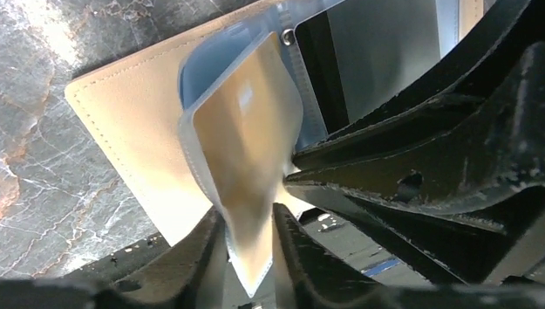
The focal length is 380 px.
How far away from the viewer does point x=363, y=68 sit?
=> Approx. 160 mm.
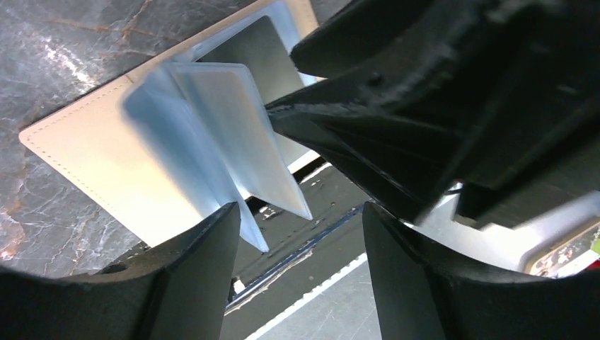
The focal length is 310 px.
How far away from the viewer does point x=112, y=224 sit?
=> Approx. 188 mm.
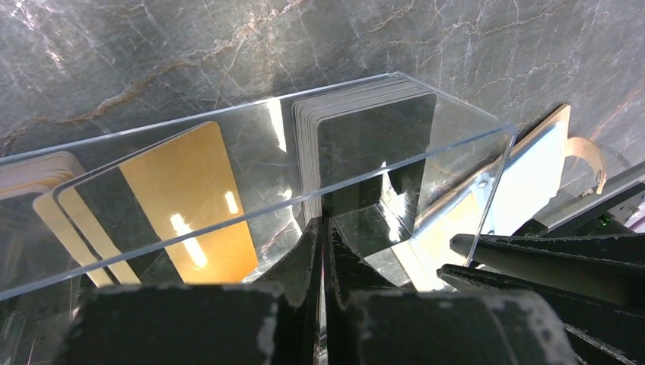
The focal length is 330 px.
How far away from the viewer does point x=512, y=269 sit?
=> Approx. 137 mm.
